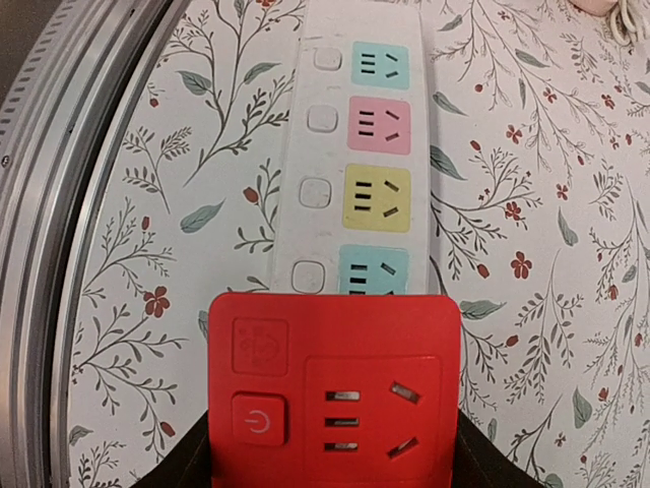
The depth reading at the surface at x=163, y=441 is 0.174 metres.
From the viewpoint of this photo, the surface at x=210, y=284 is 0.191 metres away.
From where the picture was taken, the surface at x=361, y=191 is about 0.171 metres away.
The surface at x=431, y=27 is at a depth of 0.227 metres.
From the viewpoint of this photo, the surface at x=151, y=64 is 0.215 metres away.
